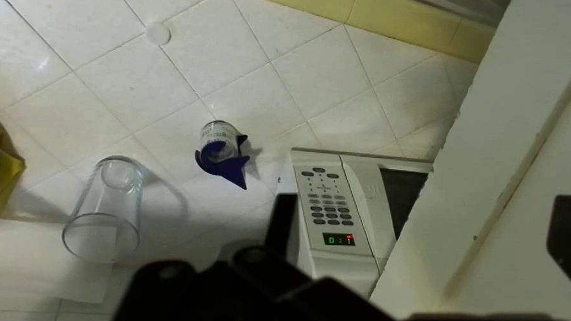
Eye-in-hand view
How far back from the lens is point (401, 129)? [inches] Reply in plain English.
In camera coordinates, point (401, 129) has a depth of 28.2 in.
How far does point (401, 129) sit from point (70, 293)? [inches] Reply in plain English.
A straight line from point (70, 293) to point (401, 129) would be 22.2 in long.
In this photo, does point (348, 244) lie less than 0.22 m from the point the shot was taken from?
no
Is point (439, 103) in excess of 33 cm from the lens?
yes
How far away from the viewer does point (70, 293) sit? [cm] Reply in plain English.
Point (70, 293) lies at roughly 75.1 cm from the camera.
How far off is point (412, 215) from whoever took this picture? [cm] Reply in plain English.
Along the camera's viewing axis, point (412, 215) is 35.2 cm out.
